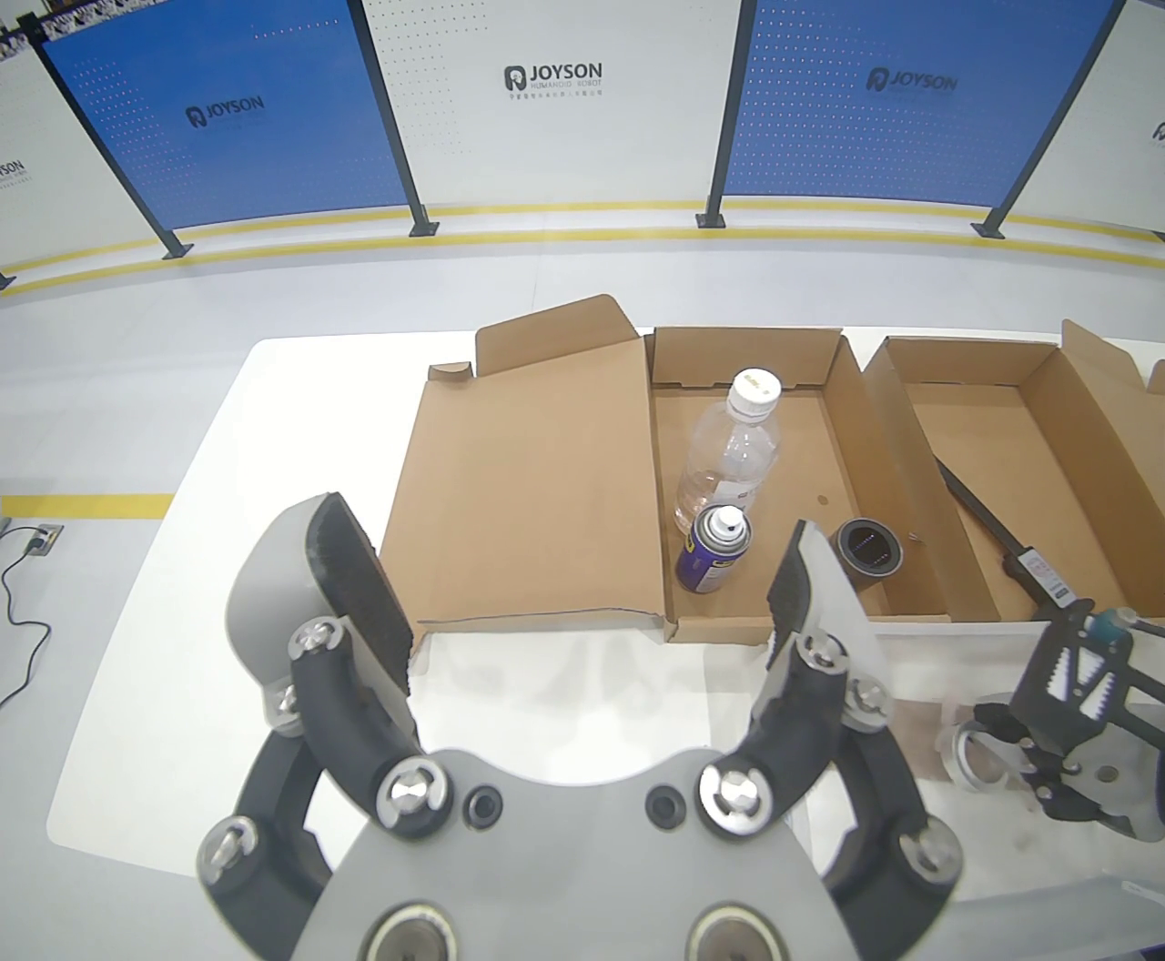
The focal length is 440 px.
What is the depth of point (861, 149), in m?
1.885
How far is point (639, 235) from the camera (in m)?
2.114
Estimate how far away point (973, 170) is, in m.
1.882
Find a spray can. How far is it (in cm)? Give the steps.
Position in the image: (717, 539)
Edge pixels: (687, 535), (735, 561)
Apparent span = √((735 - 687)² + (561 - 535)²) = 55 px
Physical span ≈ 3.9 cm
Depth = focal length × physical span / apparent span = 440 × 3.9 / 55 = 31.2 cm
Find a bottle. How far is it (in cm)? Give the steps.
Position in the image: (734, 449)
Edge pixels: (691, 443), (772, 465)
Apparent span = √((772 - 691)² + (465 - 443)²) = 84 px
Physical span ≈ 5.9 cm
Depth = focal length × physical span / apparent span = 440 × 5.9 / 84 = 30.9 cm
